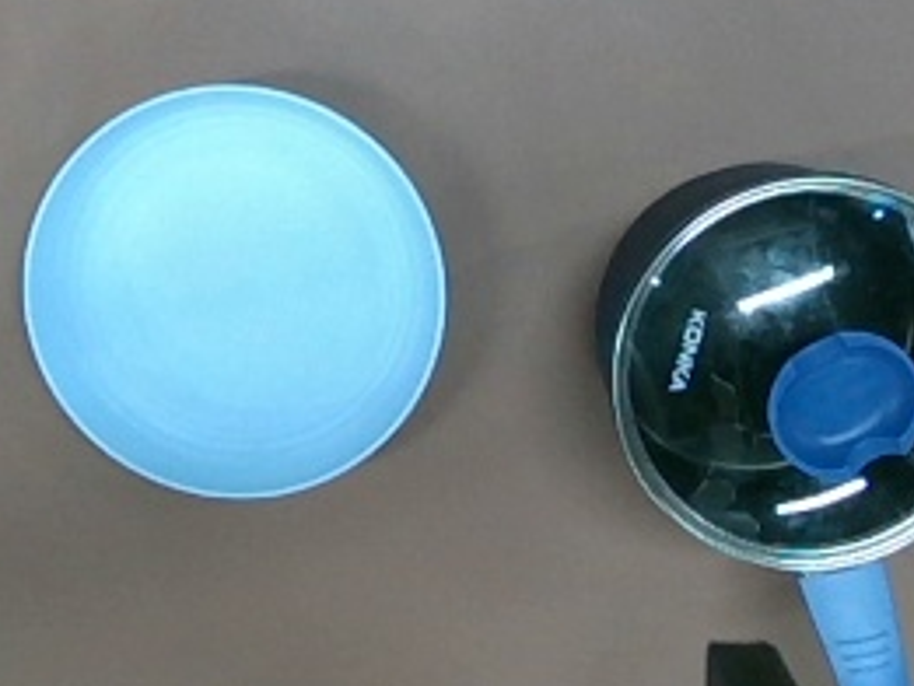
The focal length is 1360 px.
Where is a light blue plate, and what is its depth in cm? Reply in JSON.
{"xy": [236, 260], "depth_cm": 64.8}
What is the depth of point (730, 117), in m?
0.639
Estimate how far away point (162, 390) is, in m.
0.654
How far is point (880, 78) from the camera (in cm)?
63.5
